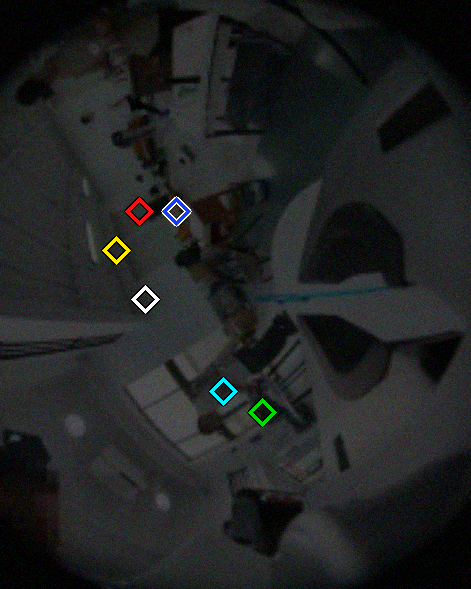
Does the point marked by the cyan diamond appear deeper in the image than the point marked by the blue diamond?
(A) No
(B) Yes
(A) No

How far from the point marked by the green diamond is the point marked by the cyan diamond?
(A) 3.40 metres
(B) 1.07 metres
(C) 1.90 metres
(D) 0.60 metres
(A) 3.40 metres

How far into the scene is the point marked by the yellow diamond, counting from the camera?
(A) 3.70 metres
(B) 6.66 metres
(A) 3.70 metres

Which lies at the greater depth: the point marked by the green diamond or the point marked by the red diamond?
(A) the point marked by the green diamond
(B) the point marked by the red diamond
(B) the point marked by the red diamond

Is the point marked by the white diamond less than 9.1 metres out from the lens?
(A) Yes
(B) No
(A) Yes

